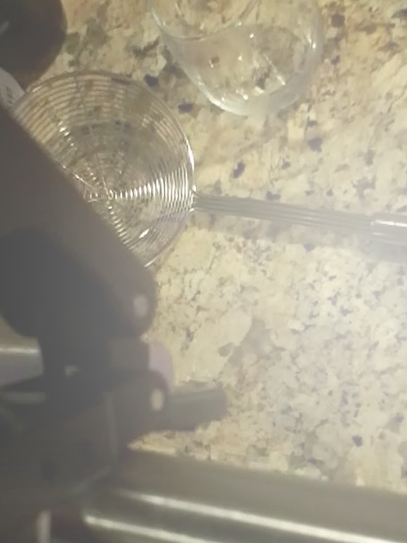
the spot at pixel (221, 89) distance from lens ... 43.6 centimeters.
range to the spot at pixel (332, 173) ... 42.0 centimeters.
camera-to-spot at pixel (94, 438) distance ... 9.7 centimeters.
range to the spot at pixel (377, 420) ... 37.8 centimeters.
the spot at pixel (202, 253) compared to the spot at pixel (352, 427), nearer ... The spot at pixel (352, 427).
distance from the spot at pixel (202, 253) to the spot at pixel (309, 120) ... 11.2 centimeters.
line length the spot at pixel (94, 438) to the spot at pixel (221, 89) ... 36.9 centimeters.
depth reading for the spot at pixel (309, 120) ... 43.3 centimeters.
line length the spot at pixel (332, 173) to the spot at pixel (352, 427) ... 16.3 centimeters.
